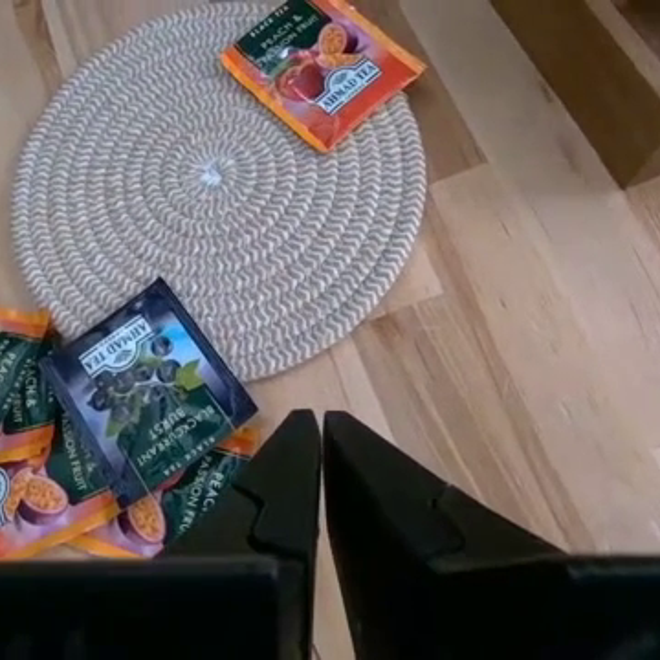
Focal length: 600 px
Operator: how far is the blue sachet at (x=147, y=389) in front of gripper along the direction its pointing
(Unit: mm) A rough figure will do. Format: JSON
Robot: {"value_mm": 125}
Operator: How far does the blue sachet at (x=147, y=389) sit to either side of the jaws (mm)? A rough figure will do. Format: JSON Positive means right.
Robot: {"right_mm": -61}
